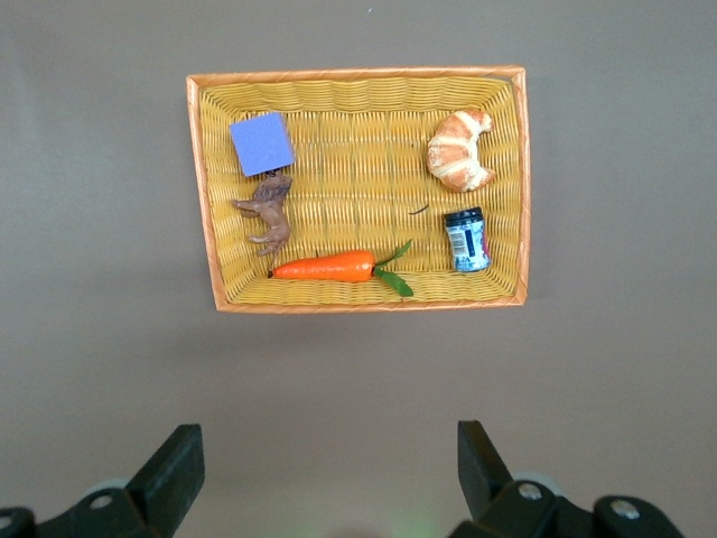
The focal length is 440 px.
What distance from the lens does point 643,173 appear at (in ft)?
1.874

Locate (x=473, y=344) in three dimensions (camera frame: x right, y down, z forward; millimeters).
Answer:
(157, 104, 608)

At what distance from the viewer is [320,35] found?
0.545 meters

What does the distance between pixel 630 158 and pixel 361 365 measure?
1.496 feet

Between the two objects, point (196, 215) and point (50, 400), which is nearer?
point (196, 215)

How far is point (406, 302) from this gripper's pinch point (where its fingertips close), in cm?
38.4

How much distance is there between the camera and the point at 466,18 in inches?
21.32

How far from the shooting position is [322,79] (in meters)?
0.488

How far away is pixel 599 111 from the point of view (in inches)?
22.00

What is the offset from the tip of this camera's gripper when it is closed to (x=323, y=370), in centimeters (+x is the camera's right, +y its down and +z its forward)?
(-4.3, 8.1, 44.8)

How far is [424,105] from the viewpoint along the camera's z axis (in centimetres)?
54.2

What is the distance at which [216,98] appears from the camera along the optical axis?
51.0 cm

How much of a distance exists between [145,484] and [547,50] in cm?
62.3

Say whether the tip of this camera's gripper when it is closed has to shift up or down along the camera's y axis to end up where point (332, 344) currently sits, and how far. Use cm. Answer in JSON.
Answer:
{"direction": "down", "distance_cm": 4.3}

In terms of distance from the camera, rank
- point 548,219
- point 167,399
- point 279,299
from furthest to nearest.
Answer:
point 167,399, point 548,219, point 279,299

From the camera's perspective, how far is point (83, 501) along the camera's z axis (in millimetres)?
102

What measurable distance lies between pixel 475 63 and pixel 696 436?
2.031ft

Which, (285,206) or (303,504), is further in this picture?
(303,504)

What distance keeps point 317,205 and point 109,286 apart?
12.17 inches

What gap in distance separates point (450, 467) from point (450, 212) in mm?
373

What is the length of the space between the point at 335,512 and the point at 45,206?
1.955ft

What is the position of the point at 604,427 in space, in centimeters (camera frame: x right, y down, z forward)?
(35.5, 22.9, 62.8)

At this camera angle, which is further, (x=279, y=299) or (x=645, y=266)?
(x=645, y=266)

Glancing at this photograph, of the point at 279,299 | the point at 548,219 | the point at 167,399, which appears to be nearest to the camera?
the point at 279,299

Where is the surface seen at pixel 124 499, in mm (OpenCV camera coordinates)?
(-57, 55, 104)

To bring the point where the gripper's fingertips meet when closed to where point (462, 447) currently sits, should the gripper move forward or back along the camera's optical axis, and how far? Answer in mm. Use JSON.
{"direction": "back", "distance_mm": 23}

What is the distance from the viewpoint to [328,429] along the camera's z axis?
62.5cm
